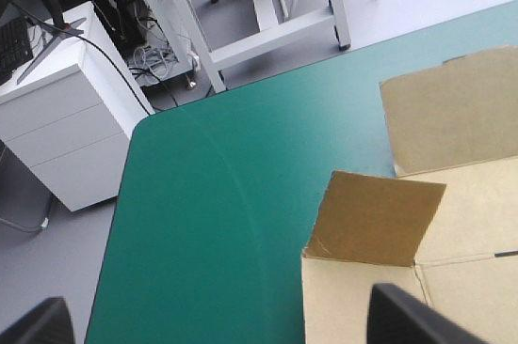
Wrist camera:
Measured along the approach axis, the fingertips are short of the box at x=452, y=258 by 256 millimeters.
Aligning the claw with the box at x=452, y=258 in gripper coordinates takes 205 millimeters to the right and 115 millimeters down.
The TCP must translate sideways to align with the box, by 205 millimeters to the right.
